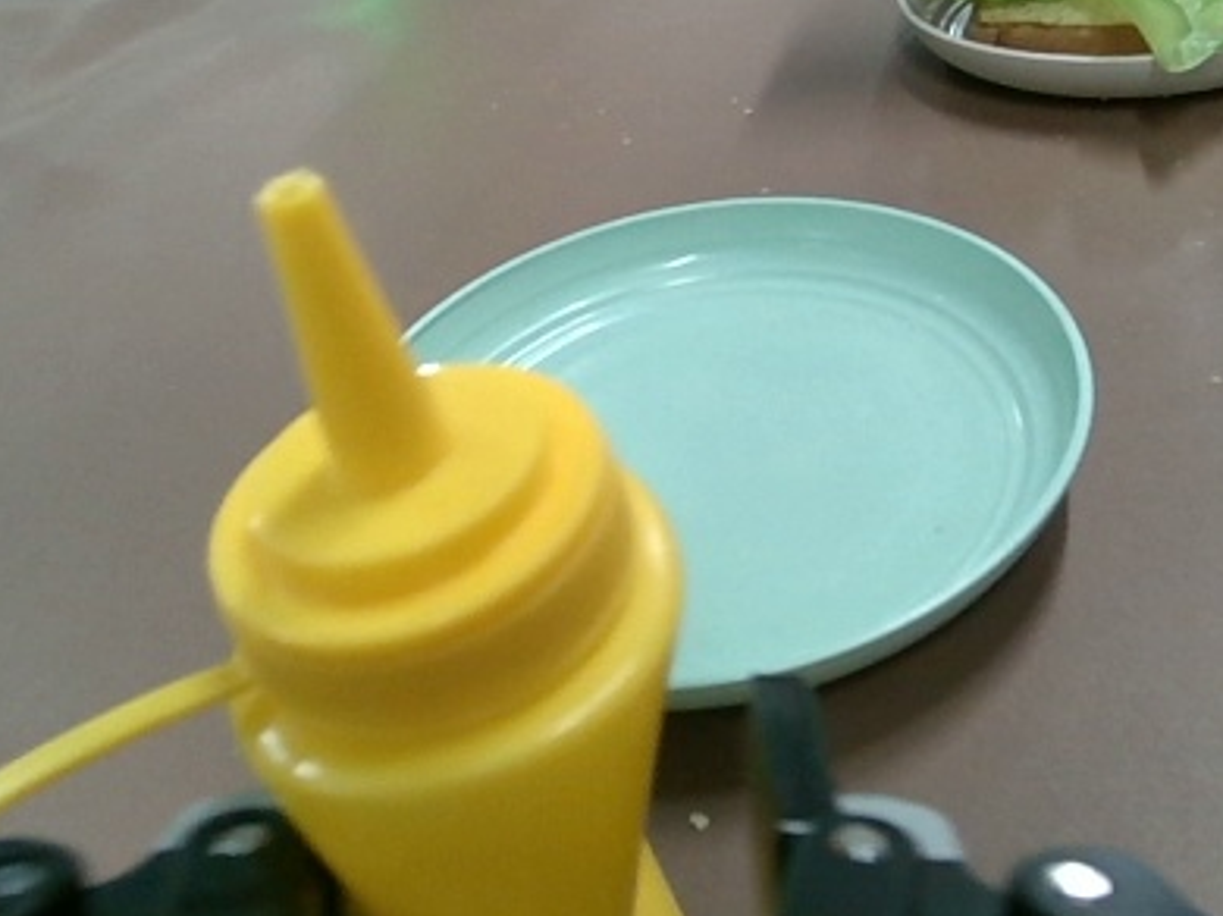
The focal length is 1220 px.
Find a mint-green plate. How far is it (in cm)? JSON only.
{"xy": [845, 387], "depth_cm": 34.2}
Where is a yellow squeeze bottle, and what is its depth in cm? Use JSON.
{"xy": [450, 581], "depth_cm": 9.8}
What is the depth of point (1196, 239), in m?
0.38
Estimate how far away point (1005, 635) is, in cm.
26.6
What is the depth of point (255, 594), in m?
0.10
